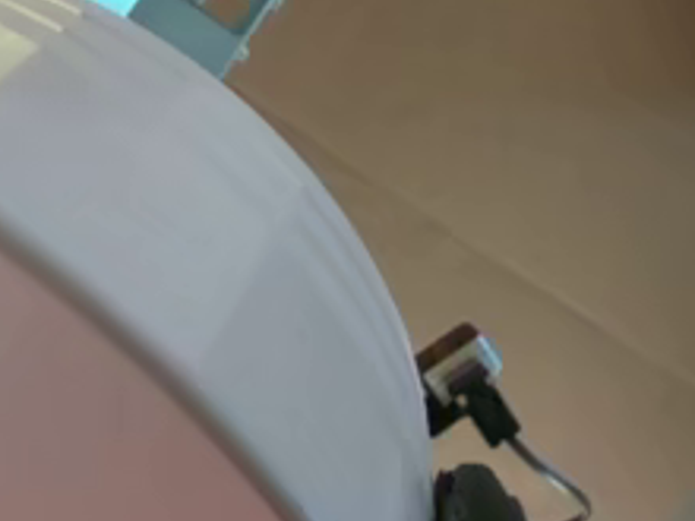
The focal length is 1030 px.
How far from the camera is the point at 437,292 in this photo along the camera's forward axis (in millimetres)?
1125

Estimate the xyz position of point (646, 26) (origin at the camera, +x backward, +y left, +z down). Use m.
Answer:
(-1.098, -0.331, -0.259)

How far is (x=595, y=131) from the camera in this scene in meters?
1.112

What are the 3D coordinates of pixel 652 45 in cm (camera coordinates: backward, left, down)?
(-110.2, -33.8, -23.8)

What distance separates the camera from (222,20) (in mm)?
488

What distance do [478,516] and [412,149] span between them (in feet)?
3.355

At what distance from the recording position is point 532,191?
3.662 feet

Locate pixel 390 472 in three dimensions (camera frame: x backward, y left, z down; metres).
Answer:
(-0.077, -0.003, 0.015)

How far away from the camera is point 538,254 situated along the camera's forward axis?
113.1 centimetres

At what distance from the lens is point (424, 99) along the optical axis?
1084 millimetres

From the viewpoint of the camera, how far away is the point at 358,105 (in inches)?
42.38

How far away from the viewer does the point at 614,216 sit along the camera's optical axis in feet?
3.716

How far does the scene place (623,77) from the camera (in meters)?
1.105
